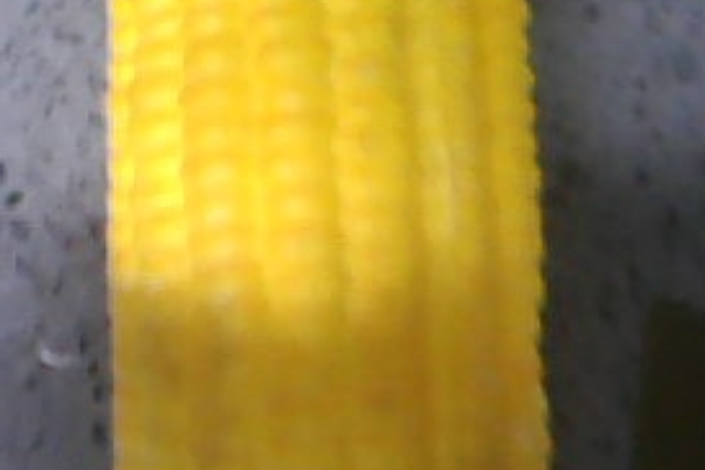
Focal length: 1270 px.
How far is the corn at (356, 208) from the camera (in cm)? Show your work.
Physical size ≈ 4.8 cm
Edge pixels: (110, 215), (541, 204)
Size in pixels = sqrt((541 - 110)^2 + (215 - 204)^2) = 431 px
Distance = focal length * physical size / size in pixels = 1270 * 4.8 / 431 = 14.1 cm
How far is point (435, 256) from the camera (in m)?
0.130
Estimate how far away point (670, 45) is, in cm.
18.3
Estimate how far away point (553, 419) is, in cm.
17.2
